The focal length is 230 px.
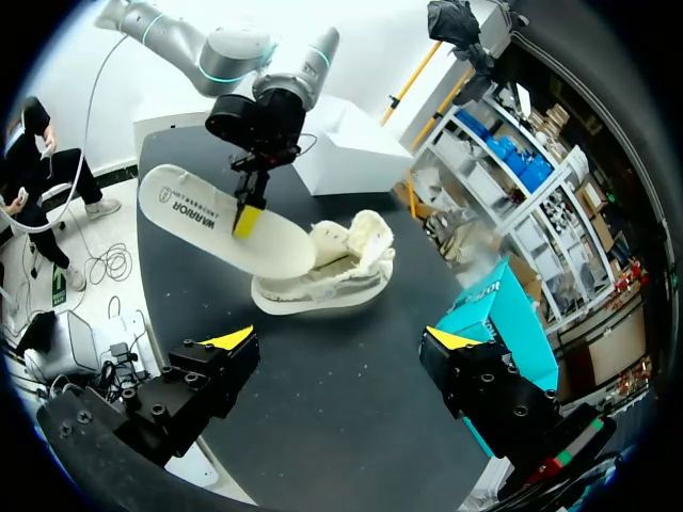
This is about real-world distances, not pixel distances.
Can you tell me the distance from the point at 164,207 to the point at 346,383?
330 millimetres

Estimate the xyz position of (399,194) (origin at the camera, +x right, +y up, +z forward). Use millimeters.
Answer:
(572, 596, 2182)

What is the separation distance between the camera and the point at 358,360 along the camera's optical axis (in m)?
0.334

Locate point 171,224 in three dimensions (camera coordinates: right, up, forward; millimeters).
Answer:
(-167, 28, 172)

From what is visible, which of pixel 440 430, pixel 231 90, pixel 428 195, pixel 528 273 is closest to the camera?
pixel 231 90

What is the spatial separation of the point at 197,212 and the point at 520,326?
2.369 feet

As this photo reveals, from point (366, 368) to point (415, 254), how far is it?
1.099 feet

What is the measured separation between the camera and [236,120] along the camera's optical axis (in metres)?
0.186

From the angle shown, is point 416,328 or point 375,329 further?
point 416,328

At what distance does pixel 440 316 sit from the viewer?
18.80 inches

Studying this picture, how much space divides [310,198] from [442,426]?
56.7 cm

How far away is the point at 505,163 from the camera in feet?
5.142

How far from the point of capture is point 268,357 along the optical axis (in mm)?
277

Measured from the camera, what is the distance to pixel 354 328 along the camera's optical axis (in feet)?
1.203

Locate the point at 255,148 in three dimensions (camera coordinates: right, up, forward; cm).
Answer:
(-10.2, 12.3, 23.0)

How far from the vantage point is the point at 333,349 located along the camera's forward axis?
1.076 feet

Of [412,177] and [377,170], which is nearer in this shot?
[377,170]

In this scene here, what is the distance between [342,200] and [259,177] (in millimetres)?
332

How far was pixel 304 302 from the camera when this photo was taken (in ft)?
1.071

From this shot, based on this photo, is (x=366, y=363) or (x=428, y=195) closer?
(x=366, y=363)

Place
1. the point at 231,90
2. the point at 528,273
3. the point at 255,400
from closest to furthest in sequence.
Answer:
1. the point at 255,400
2. the point at 231,90
3. the point at 528,273

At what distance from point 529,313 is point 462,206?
200.8cm

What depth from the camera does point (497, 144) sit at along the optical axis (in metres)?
1.557
